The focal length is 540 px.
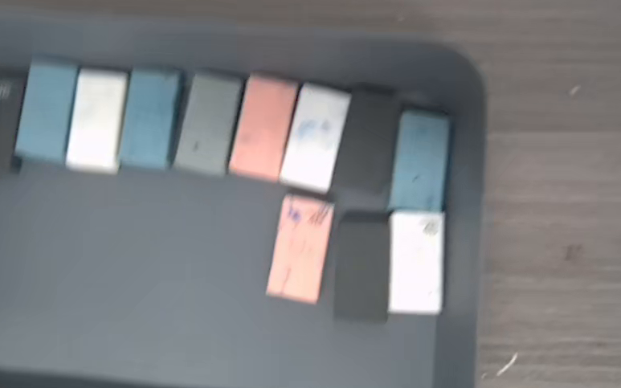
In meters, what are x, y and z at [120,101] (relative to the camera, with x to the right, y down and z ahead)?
(-0.096, -0.042, 0.272)

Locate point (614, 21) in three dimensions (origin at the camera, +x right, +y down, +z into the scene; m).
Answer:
(0.156, -0.081, 0.294)

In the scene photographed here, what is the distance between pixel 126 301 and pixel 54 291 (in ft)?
0.123

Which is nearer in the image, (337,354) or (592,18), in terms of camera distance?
(337,354)

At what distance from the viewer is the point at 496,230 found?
273 millimetres

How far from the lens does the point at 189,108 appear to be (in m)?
0.270

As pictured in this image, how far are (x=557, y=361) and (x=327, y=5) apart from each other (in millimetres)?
204

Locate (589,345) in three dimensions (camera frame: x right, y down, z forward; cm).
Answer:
(13.5, 7.0, 26.2)

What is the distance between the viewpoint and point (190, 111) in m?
0.270

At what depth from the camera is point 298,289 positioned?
0.832 ft

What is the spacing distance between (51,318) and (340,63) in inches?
7.25

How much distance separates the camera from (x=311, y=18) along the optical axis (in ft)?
0.965

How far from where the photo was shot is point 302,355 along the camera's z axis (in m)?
0.259

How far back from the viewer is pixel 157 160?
26.6cm

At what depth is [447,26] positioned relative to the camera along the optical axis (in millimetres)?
294

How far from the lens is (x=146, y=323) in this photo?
0.858 feet

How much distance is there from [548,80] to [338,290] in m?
0.148

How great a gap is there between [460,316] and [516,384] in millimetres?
52

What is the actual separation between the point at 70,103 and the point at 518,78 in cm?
22.7

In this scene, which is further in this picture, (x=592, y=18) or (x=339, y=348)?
(x=592, y=18)
